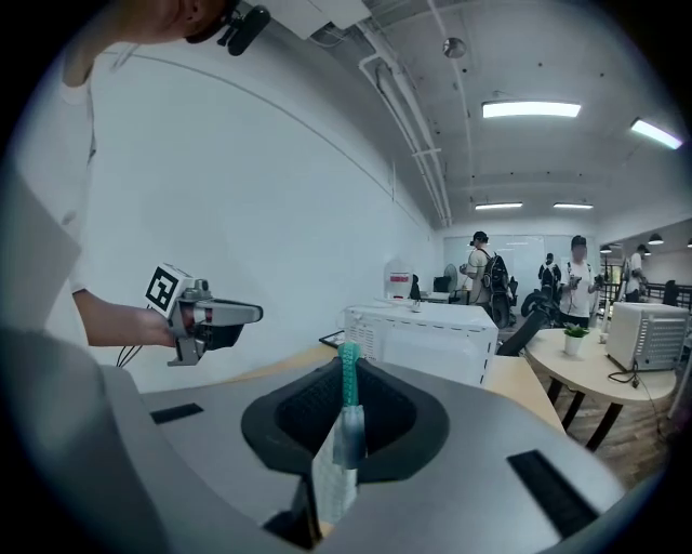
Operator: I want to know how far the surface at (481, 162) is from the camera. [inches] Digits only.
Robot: 105.6
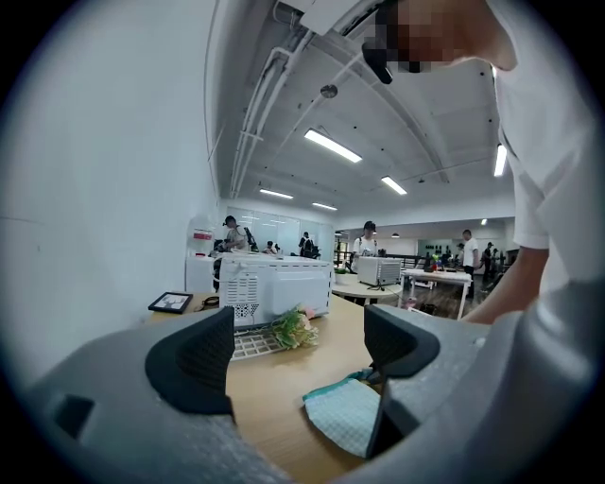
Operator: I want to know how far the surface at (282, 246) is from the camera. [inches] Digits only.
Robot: 224.2
